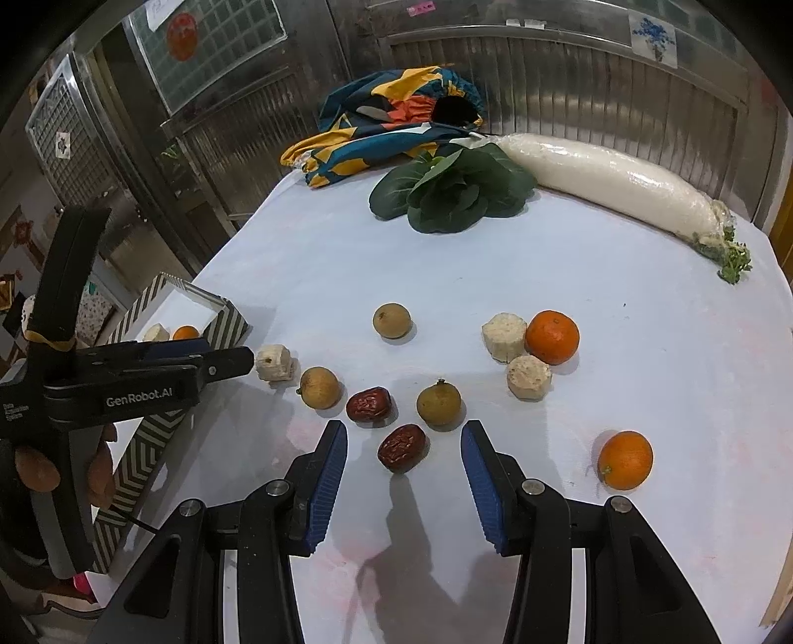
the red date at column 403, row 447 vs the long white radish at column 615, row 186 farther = The long white radish.
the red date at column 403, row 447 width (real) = 0.029 meters.
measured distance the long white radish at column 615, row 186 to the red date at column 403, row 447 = 0.318 meters.
